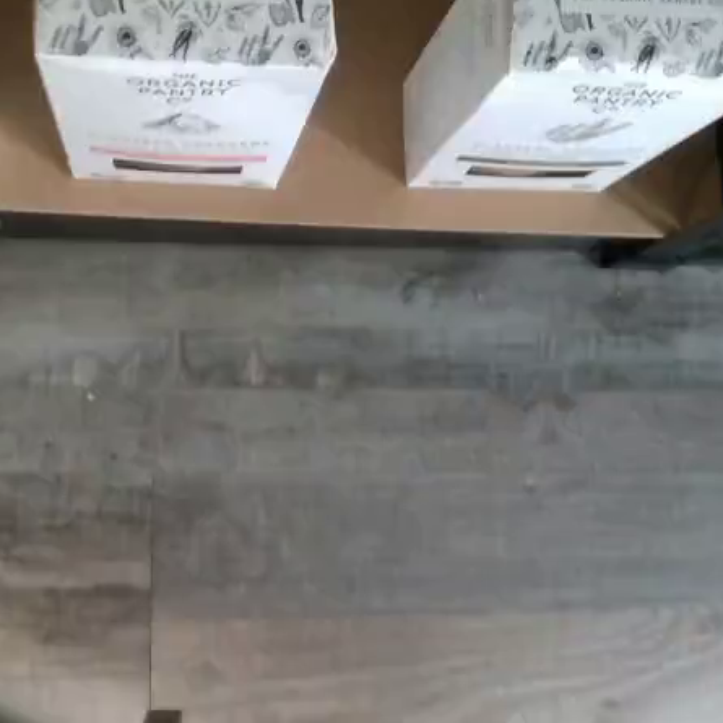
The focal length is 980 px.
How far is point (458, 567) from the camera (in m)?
0.635
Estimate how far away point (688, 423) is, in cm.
66.7
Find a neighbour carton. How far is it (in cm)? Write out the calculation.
Pixel: (186, 67)
Edge pixels: (38, 65), (332, 65)
Span in the image = 332 − 38 = 294 px
Actual span ≈ 12.0 cm
Distance = focal length × actual span ÷ span in the image = 980 × 12.0 ÷ 294 = 40.0 cm
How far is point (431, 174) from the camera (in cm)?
56.2
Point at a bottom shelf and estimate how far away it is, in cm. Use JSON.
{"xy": [216, 202], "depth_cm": 57.8}
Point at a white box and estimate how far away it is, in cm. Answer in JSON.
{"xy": [582, 73], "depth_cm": 41.5}
